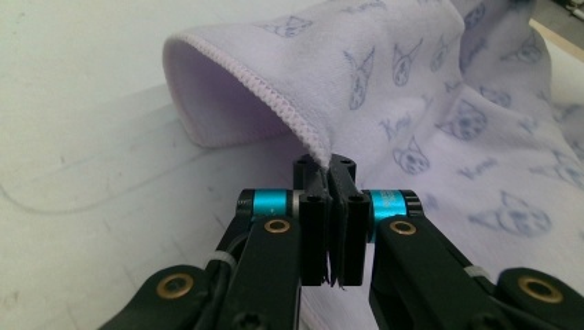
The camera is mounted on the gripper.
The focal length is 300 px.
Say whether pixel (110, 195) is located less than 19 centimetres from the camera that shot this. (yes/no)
yes
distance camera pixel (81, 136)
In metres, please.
0.140
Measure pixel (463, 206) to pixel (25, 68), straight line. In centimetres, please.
24.7
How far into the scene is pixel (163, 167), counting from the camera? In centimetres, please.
14.1
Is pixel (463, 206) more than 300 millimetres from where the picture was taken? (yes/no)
no
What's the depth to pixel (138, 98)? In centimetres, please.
16.0
